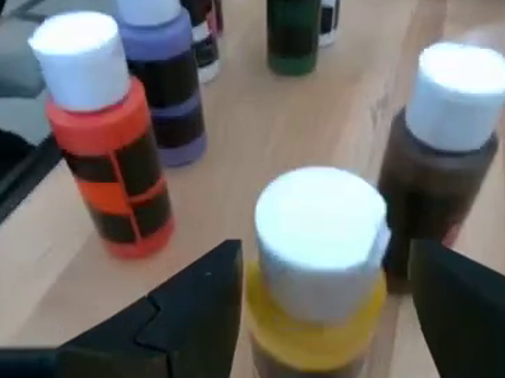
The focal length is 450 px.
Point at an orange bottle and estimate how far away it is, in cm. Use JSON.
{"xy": [98, 109], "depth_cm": 14.4}
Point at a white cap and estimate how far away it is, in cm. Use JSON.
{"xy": [321, 211], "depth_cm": 8.7}
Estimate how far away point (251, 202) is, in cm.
22.0
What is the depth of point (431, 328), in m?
0.093
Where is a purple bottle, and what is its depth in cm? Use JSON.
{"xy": [154, 17], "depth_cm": 18.0}
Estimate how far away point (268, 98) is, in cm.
28.0
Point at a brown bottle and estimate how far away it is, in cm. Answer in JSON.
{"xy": [441, 141], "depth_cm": 12.9}
